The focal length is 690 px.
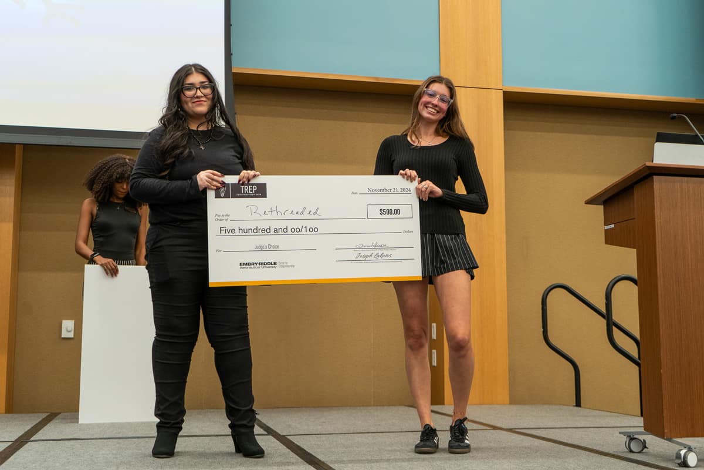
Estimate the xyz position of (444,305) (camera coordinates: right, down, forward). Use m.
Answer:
(0.32, 0.24, 2.38)

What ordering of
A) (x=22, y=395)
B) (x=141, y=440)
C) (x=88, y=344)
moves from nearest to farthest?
1. (x=141, y=440)
2. (x=88, y=344)
3. (x=22, y=395)

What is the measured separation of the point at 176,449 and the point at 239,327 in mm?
494

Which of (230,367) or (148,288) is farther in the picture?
(148,288)

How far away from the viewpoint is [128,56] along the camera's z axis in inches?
150

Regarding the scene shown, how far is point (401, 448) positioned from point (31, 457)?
1.22 m

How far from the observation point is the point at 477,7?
461 centimetres

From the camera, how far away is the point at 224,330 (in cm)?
225

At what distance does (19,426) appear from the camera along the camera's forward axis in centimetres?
314

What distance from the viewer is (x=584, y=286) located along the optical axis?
486 centimetres

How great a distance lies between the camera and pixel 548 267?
15.9 feet

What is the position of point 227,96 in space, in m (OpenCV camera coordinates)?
(-0.68, -0.75, 3.77)

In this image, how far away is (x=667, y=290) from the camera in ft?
6.88

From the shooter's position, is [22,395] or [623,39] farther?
[623,39]

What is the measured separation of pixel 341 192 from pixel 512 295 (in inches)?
108

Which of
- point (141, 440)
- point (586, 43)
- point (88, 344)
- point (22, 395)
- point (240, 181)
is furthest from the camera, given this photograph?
point (586, 43)

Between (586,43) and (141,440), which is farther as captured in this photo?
(586,43)

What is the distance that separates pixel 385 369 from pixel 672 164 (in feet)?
8.81

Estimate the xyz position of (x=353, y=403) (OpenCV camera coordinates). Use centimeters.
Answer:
(1, 107, 440)

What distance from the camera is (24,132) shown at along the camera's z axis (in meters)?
3.67

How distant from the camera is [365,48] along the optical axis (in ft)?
14.7

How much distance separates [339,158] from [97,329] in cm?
193

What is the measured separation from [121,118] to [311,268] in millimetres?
2004
